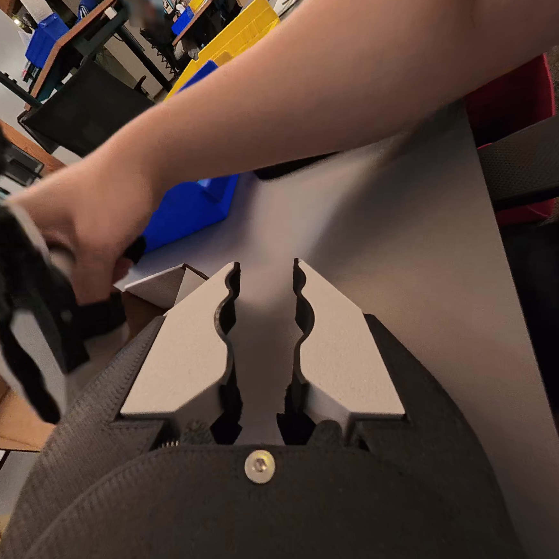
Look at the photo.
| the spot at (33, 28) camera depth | 1.61 m |
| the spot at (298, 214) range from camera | 0.25 m |
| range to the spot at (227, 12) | 3.59 m |
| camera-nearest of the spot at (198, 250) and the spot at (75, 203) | the spot at (75, 203) |
